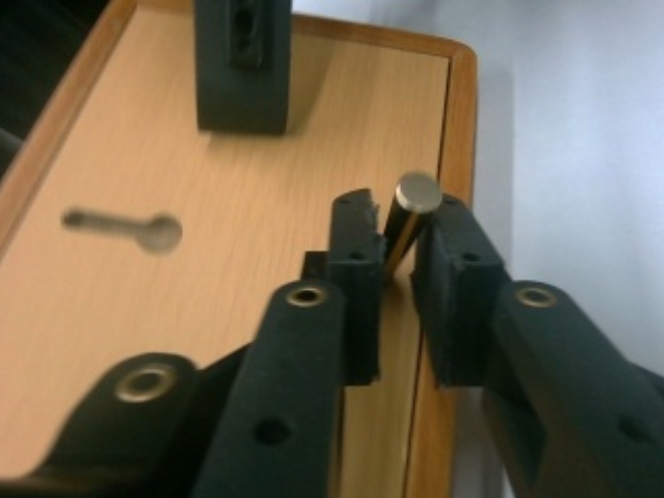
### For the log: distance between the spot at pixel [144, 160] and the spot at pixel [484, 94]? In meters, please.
0.116

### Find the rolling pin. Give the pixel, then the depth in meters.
Rolling pin not found

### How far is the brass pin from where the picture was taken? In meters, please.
0.088

